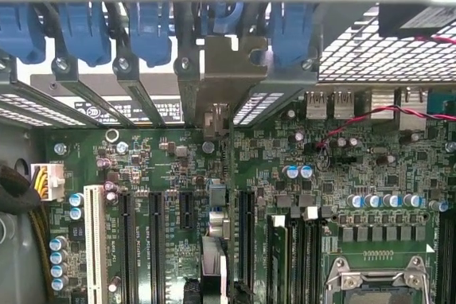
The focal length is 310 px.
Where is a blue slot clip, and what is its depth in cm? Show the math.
Location: (150, 36)
Opposite edges: (128, 35), (168, 33)
Span in pixels = √((168 − 128)² + (35 − 33)²) = 40 px
True span ≈ 1.1 cm
Distance = focal length × true span / span in pixels = 310 × 1.1 / 40 = 8.5 cm
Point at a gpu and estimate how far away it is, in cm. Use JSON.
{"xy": [212, 290], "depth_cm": 12.5}
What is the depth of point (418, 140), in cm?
21.4
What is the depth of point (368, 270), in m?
0.222
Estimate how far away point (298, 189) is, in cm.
21.7
